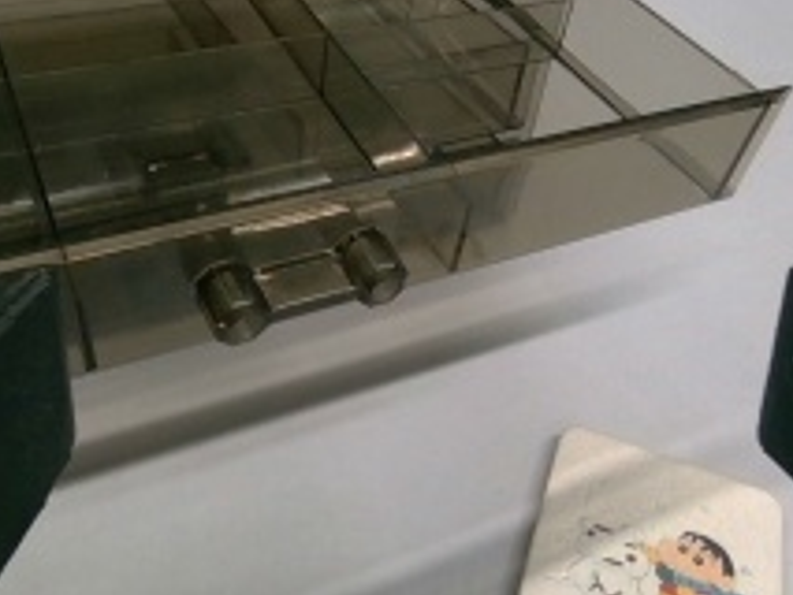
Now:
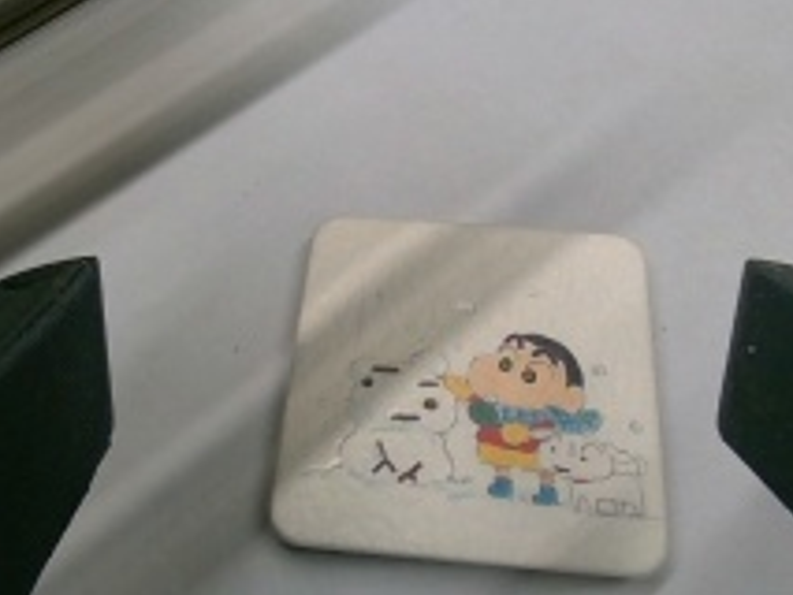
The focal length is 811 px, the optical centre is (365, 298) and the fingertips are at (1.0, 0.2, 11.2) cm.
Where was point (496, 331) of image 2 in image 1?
[678, 525]
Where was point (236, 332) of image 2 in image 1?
[500, 480]
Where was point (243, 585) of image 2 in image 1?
out of view
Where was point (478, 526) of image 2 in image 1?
out of view
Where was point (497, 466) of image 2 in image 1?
out of view
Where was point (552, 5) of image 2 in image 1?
[732, 334]
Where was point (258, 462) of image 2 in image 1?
[509, 564]
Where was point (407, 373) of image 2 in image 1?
[617, 535]
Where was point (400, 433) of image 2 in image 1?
[609, 570]
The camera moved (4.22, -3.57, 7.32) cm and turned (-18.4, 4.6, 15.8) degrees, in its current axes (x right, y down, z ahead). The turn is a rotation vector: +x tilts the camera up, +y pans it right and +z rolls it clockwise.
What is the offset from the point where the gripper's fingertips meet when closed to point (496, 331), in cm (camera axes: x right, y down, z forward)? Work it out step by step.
Match in image 1: (678, 525)
Lens distortion: small
Corrected for the turn = (678, 525) rotated by (18.4, -4.6, -15.8) degrees = (612, 180)
Disparity in y = 180 - 331 = -151 px
Pixels from centre = 180 - 298 = -118 px
Depth = (focal length × move down - pixels from centre × move ahead) / disparity = (811 × (-3.57) - (-118) × 7.32) / (-151) = (-2895.27 - (-863.76)) / (-151) = -2031.51 / (-151) = 13.5 cm
Right of the camera = (x - centre x) × depth / focal length = (496 - 365) × 13.5 / 811 = 2.2 cm
Down from the camera = (y - centre y) × depth / focal length = (331 - 298) × 13.5 / 811 = 0.5 cm
Offset = (right, down, depth) - fingertips = (2.2, 0.5, 13.5) - (1.0, 0.2, 11.2) = (1.2, 0.3, 2.3) cm
If I closed now, would that point be between the fingertips? no
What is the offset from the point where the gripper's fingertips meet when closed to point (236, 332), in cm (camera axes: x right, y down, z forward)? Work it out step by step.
Match in image 1: (500, 480)
Lens distortion: small
Corrected for the turn = (500, 480) rotated by (18.4, -4.6, -15.8) degrees = (441, 185)
Disparity in x = 441 - 236 = 205 px
Pixels from centre = 441 - 365 = 76 px
Depth = (focal length × move right - pixels from centre × move ahead) / disparity = (811 × 4.22 - 76 × 7.32) / 205 = (3422.42 - 556.32) / 205 = 2866.1 / 205 = 14.0 cm
Right of the camera = (x - centre x) × depth / focal length = (236 - 365) × 14.0 / 811 = -2.2 cm
Down from the camera = (y - centre y) × depth / focal length = (332 - 298) × 14.0 / 811 = 0.6 cm
Offset = (right, down, depth) - fingertips = (-2.2, 0.6, 14.0) - (1.0, 0.2, 11.2) = (-3.2, 0.4, 2.8) cm
If I closed now, would that point be between the fingertips? no
